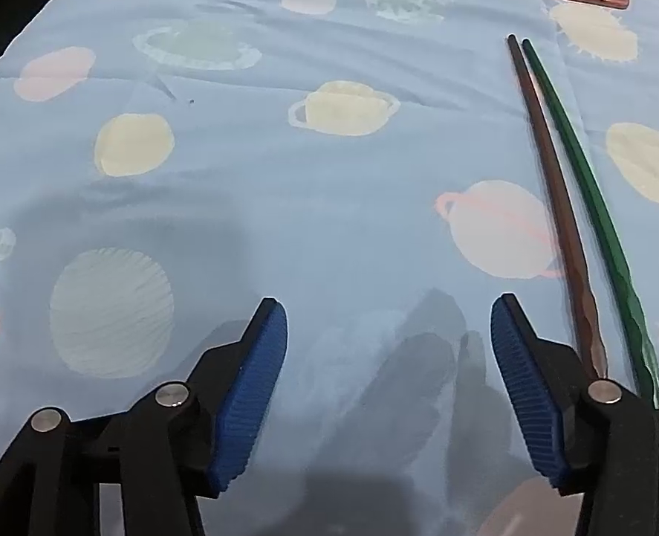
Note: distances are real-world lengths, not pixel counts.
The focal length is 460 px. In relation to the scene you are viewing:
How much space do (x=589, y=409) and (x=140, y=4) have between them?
0.905ft

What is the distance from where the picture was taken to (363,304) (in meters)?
0.14

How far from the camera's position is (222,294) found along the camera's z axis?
0.470 feet

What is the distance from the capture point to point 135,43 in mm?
199

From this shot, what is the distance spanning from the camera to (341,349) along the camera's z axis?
0.447 ft

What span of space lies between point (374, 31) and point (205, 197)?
0.12 m

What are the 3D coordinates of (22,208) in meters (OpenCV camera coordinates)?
(-0.125, -0.017, 0.154)

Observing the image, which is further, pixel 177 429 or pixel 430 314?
pixel 430 314

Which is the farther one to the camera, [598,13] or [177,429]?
[598,13]

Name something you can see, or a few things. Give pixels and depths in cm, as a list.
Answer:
- brown chopstick [556,193]: 16.0 cm

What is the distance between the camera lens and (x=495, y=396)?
12.9cm

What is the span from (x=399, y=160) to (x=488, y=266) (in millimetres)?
53

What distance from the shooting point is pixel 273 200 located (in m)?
0.16

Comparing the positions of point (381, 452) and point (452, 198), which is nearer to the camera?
point (381, 452)

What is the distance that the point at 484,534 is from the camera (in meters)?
0.11

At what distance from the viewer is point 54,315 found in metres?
0.14

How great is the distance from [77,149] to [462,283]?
6.33 inches

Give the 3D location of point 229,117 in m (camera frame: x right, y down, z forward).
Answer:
(-0.042, -0.059, 0.176)
